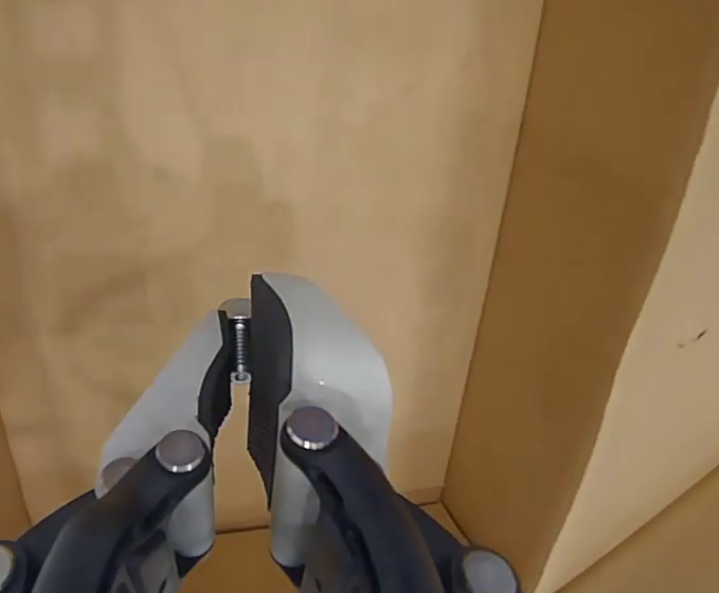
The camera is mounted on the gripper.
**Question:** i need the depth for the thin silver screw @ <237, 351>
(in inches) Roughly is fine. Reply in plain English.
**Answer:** Along the camera's viewing axis, the thin silver screw @ <237, 351> is 5 inches out.

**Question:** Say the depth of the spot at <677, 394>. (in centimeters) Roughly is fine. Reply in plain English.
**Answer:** Looking through the camera, the spot at <677, 394> is about 22 centimeters away.

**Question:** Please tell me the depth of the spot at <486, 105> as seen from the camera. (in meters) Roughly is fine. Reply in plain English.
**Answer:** The z-distance from the camera to the spot at <486, 105> is 0.19 meters.

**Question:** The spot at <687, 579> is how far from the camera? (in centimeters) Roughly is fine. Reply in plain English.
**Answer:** The spot at <687, 579> appears at a camera distance of 25 centimeters.

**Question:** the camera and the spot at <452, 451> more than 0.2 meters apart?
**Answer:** Yep.

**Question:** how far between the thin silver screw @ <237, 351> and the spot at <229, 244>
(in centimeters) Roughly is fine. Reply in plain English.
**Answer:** From the thin silver screw @ <237, 351> to the spot at <229, 244> it is 8 centimeters.

